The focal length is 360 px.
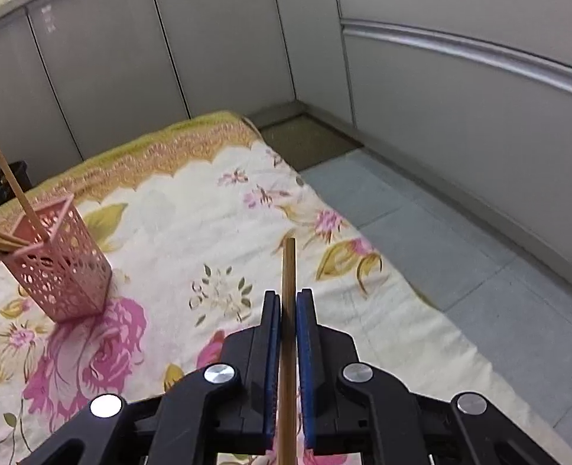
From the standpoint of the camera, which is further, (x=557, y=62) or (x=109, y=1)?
(x=109, y=1)

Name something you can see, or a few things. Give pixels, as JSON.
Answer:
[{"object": "wooden chopstick", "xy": [286, 391]}]

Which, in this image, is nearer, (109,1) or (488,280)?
(488,280)

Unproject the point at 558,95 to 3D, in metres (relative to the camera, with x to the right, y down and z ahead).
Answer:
(0.413, -0.201, 0.408)

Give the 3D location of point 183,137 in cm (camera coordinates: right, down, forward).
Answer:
(-17.9, -16.4, 60.3)

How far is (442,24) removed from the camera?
0.56 m

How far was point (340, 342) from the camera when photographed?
0.09 metres

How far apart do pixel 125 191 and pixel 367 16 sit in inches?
26.14

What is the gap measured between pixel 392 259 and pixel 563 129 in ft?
1.41

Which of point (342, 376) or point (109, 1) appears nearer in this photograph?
point (342, 376)

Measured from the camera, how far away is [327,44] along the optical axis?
94.8 centimetres

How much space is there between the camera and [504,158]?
1.883 feet

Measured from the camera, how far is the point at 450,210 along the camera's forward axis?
2.667 feet

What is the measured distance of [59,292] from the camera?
0.998 ft

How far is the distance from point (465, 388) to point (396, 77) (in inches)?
28.94

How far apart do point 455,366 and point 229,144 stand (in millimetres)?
451

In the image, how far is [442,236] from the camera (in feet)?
2.49

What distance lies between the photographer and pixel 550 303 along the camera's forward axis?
0.55 meters
